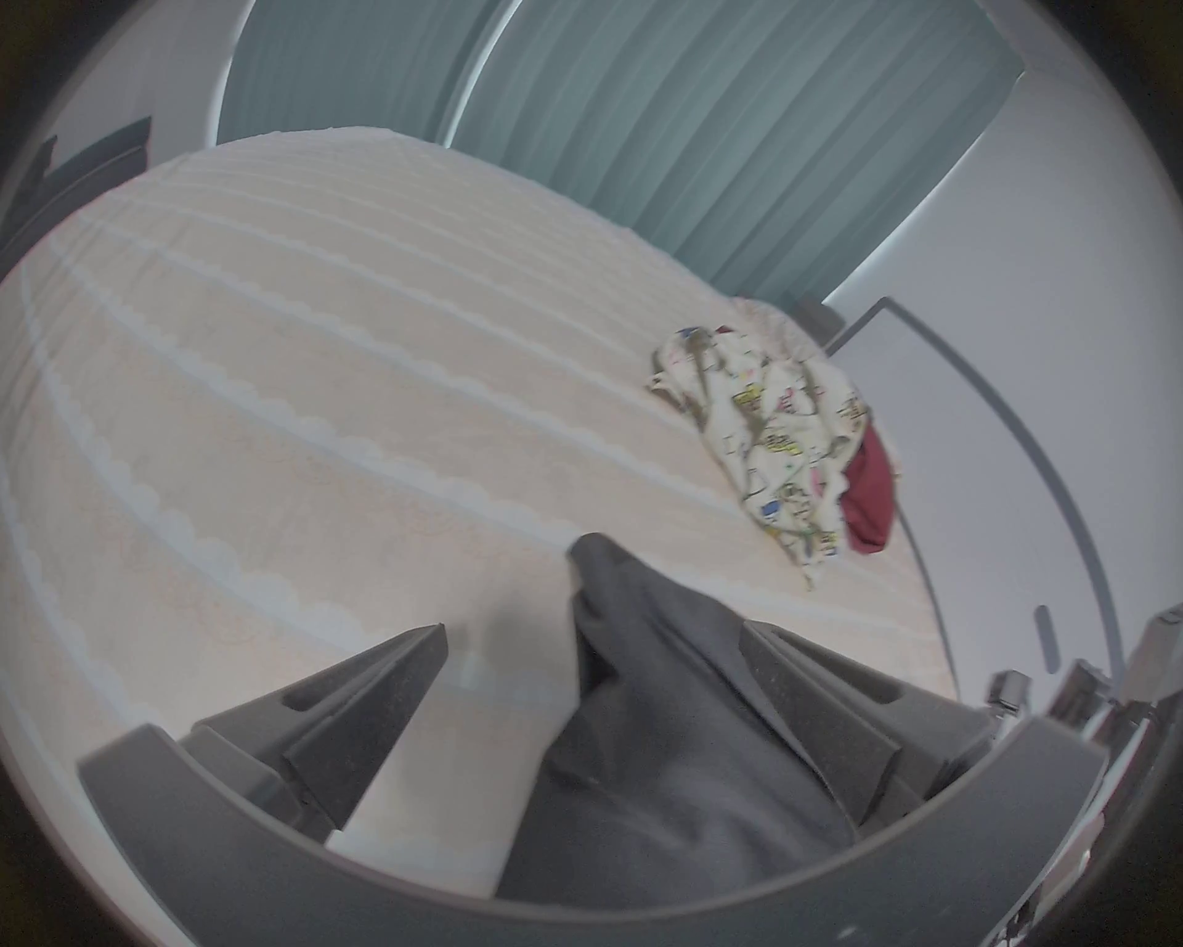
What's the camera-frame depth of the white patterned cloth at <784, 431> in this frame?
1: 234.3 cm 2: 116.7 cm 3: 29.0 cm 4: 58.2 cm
3
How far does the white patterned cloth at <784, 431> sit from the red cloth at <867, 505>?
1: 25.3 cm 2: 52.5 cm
1
